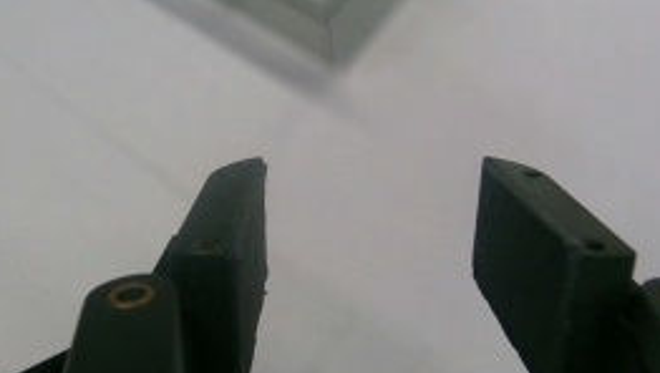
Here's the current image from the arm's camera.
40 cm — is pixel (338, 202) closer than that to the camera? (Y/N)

Y

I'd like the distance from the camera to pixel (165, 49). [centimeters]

23.8 cm

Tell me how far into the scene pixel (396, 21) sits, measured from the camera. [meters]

0.232 m

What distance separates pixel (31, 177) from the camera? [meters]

0.223 m

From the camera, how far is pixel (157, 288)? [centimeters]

7.1 cm

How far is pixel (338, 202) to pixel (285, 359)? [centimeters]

5.9 cm

